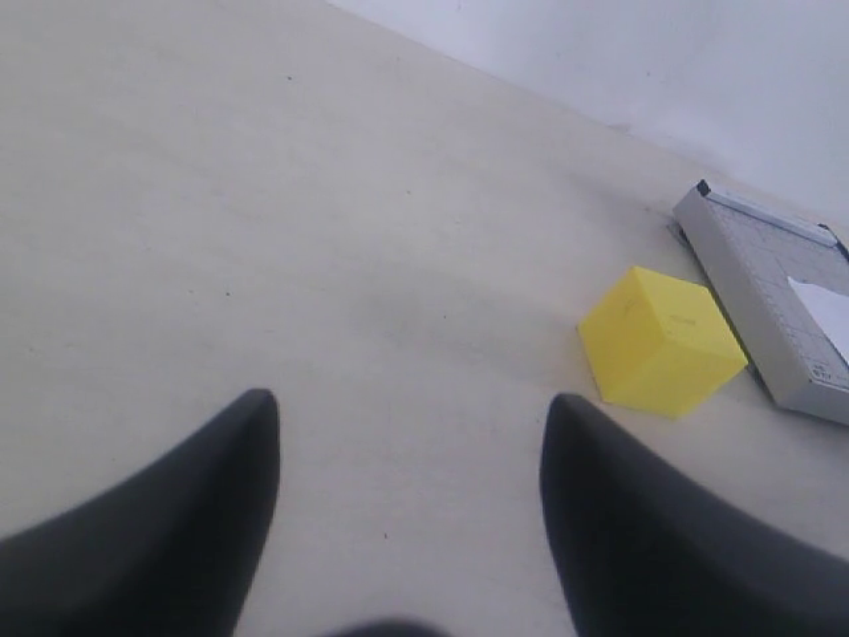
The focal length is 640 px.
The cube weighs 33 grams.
Question: What is the lateral distance, with direction, from the gripper tips to the yellow cube at 658,343? Round it. Tell me briefly.
Answer: Just about 14 centimetres right.

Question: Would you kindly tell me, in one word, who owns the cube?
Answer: Unknown

Question: If the gripper moves 10 centimetres in the direction it points, is it still short of the yellow cube at 658,343, or not?
Answer: Yes

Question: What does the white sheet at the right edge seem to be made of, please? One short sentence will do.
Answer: It seems to be made of paper.

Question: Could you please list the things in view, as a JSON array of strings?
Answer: ["yellow cube", "flat grey object with grid lines on top", "white sheet", "pale tabletop", "dark gripper fingers"]

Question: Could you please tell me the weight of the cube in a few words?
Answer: It weighs 33 grams.

